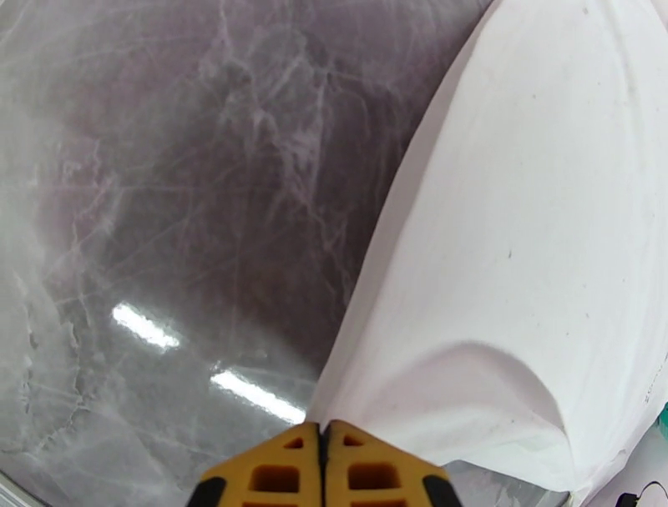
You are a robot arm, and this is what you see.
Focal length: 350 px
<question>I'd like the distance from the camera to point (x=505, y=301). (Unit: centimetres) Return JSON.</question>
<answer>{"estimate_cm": 14.7}</answer>
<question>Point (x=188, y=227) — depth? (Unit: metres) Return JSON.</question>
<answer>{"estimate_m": 0.108}</answer>
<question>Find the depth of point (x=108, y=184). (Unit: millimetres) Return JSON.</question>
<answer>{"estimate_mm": 98}</answer>
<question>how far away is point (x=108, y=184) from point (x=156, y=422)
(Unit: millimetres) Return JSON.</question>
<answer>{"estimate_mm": 94}</answer>
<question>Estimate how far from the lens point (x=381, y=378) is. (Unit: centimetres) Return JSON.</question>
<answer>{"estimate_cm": 13.5}</answer>
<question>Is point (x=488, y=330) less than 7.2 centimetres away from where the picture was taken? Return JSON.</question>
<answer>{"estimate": false}</answer>
